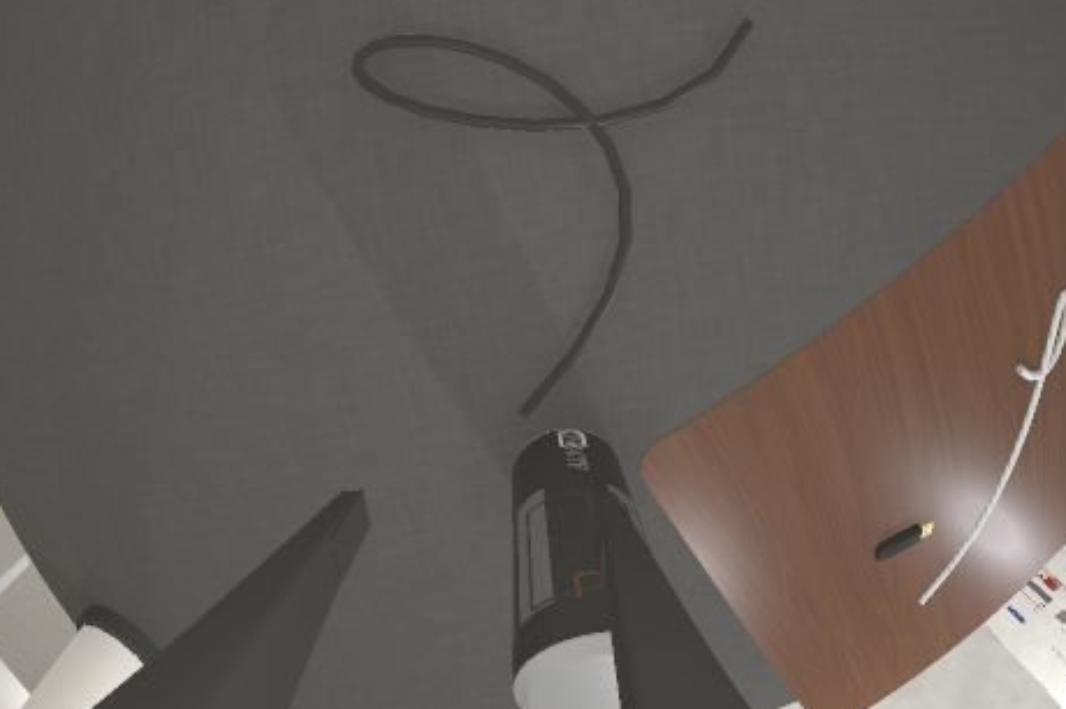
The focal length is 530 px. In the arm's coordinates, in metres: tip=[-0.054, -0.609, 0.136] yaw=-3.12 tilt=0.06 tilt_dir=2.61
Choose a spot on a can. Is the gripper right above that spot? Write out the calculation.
Can: pixel (564, 582)
Going straight down, the gripper lands at: (493, 367)
Error right in the picture ≈ 0.023 m
Error up in the picture ≈ -0.033 m
Picture right, in the arm's axes = (cos(yaw), sin(yaw)) = (cos(-3.12), sin(-3.12)) = (-1.000, -0.022)
Picture up, in the arm's axes = (-sin(yaw), cos(yaw)) = (0.022, -1.000)
Move = error right × picture right + error up × picture up = 0.023 × (-1.000, -0.022) + (-0.033) × (0.022, -1.000) = (-0.024, 0.032) m
Target = tip + move = (-0.054, -0.609) + (-0.024, 0.032) = (-0.078, -0.577) m
Length of the move = √((-0.024)² + 0.032²) = 0.040 m
Lined up (within 0.02 m)? 0.040 ≥ 0.02, so no
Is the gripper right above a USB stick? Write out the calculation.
USB stick: pixel (902, 541)
Going straight down, the gripper lands at: (493, 367)
Error right in the picture ≈ 0.259 m
Error up in the picture ≈ -0.144 m
Picture right, in the arm's axes = (cos(yaw), sin(yaw)) = (cos(-3.12), sin(-3.12)) = (-1.000, -0.022)
Picture up, in the arm's axes = (-sin(yaw), cos(yaw)) = (0.022, -1.000)
Move = error right × picture right + error up × picture up = 0.259 × (-1.000, -0.022) + (-0.144) × (0.022, -1.000) = (-0.262, 0.138) m
Target = tip + move = (-0.054, -0.609) + (-0.262, 0.138) = (-0.316, -0.471) m
Length of the move = √((-0.262)² + 0.138²) = 0.296 m
Lined up (within 0.02 m)? 0.296 ≥ 0.02, so no
